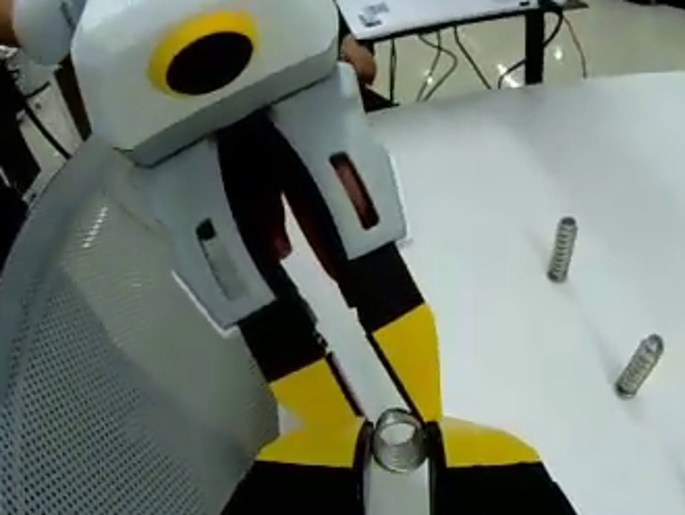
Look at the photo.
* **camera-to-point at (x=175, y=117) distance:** 11.2 cm
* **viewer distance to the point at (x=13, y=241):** 21.2 cm
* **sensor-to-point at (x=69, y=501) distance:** 16.4 cm
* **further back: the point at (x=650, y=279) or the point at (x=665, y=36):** the point at (x=665, y=36)
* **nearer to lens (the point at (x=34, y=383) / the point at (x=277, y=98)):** the point at (x=277, y=98)
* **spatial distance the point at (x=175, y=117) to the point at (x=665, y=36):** 397.4 cm
